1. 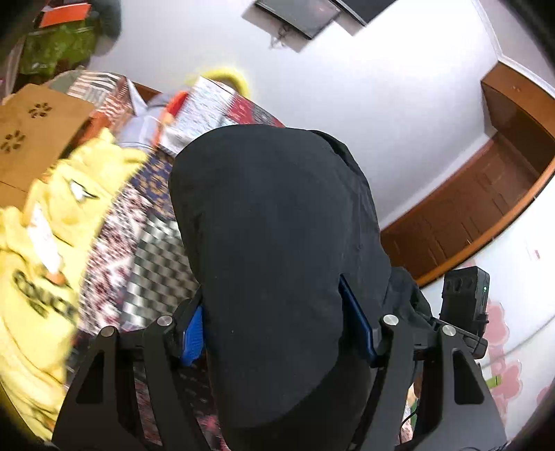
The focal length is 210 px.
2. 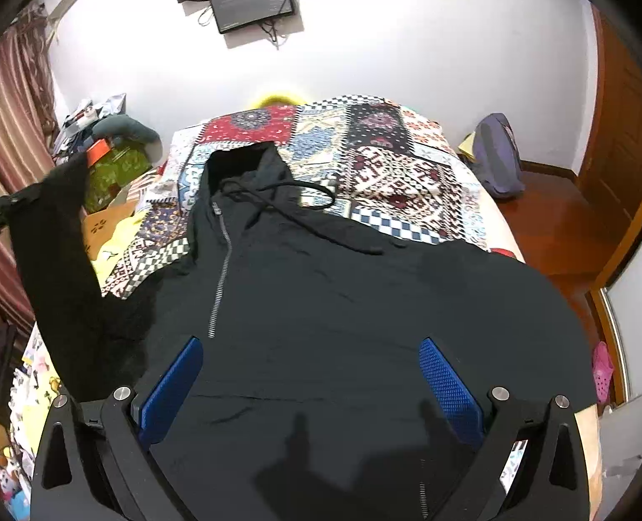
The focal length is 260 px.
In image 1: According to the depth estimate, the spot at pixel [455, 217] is 147.3cm from the camera.
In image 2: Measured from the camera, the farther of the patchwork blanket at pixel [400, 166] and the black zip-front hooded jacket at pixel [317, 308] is the patchwork blanket.
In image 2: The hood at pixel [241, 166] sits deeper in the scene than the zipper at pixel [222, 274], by 18.3cm.
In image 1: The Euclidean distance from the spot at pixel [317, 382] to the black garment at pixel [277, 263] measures 5.5cm.
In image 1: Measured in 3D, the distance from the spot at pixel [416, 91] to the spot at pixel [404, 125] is 31.6cm.
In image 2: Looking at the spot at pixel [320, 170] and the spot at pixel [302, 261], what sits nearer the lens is the spot at pixel [302, 261].
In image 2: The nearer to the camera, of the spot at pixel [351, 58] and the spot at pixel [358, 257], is the spot at pixel [358, 257].
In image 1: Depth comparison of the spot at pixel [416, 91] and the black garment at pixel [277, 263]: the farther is the spot at pixel [416, 91].
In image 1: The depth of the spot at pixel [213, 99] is 41.3cm.
